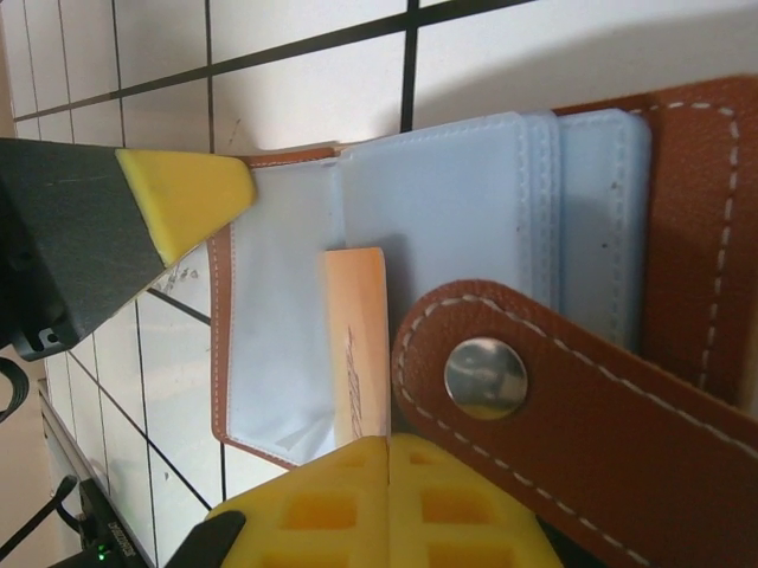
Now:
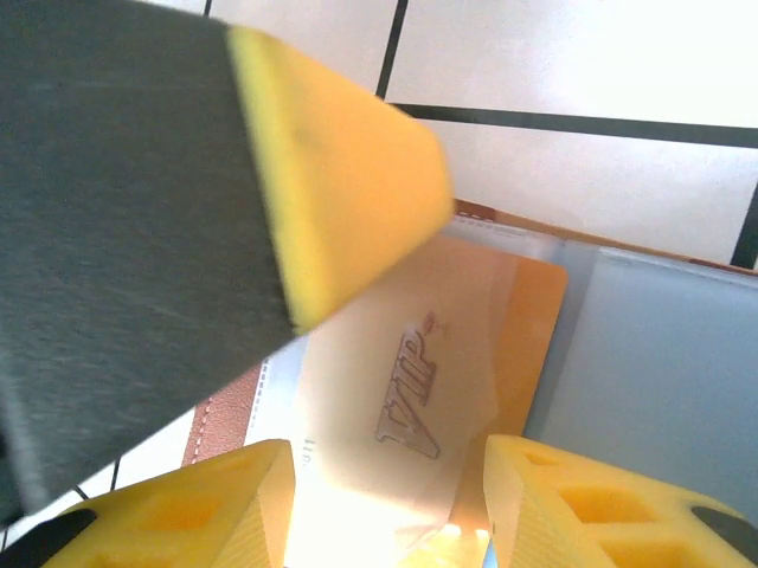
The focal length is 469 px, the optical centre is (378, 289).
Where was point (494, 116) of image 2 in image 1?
[264, 55]
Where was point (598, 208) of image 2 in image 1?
[326, 113]
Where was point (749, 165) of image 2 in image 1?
[395, 47]
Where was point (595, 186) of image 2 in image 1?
[322, 95]
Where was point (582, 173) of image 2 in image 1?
[314, 86]
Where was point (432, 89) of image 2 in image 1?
[232, 44]
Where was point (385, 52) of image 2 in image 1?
[204, 21]
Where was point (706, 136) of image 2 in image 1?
[370, 31]
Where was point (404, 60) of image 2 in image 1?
[214, 25]
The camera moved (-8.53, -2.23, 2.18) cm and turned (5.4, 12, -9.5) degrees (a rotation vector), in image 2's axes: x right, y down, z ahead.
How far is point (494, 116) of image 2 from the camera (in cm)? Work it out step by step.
Match in image 1: (264, 55)
Lens distortion: small
Corrected for the turn = (264, 55) rotated by (-5.4, -12, 9.5) degrees = (200, 71)
Parallax in x = 200 − 494 = -294 px
Pixels from centre = 200 − 378 = -178 px
Depth = (focal length × move right − pixels from centre × move ahead) / parallax = (469 × (-8.53) − (-178) × 2.18) / (-294) = (-4000.57 − (-388.04)) / (-294) = -3612.53 / (-294) = 12.3 cm
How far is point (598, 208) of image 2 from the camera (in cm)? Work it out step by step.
Match in image 1: (326, 113)
Lens distortion: small
Corrected for the turn = (326, 113) rotated by (-5.4, -12, 9.5) degrees = (253, 142)
Parallax in x = 253 − 598 = -345 px
Pixels from centre = 253 − 378 = -125 px
Depth = (focal length × move right − pixels from centre × move ahead) / parallax = (469 × (-8.53) − (-125) × 2.18) / (-345) = (-4000.57 − (-272.5)) / (-345) = -3728.07 / (-345) = 10.8 cm
